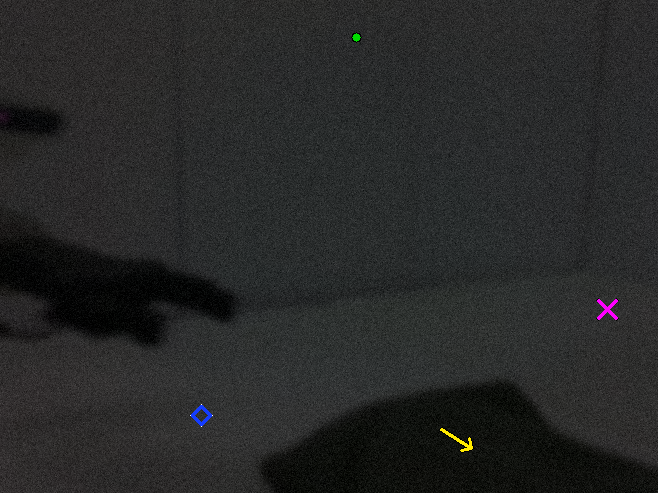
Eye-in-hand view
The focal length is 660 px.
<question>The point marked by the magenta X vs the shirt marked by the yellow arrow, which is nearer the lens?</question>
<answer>The shirt marked by the yellow arrow</answer>
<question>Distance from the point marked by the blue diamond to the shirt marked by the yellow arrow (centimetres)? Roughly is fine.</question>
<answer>22 cm</answer>
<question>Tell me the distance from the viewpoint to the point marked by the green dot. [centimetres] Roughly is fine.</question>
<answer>96 cm</answer>
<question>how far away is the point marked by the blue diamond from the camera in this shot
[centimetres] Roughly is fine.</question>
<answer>56 cm</answer>
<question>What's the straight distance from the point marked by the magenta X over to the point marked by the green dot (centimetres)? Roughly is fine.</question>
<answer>55 cm</answer>
